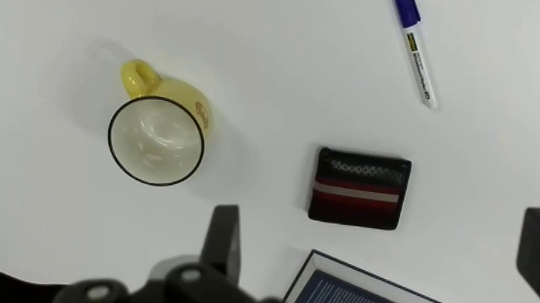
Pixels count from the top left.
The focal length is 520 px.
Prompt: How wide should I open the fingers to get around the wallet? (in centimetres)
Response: 10.7 centimeters.

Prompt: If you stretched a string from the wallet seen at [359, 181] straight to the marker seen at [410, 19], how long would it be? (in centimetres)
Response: 18.5 centimeters.

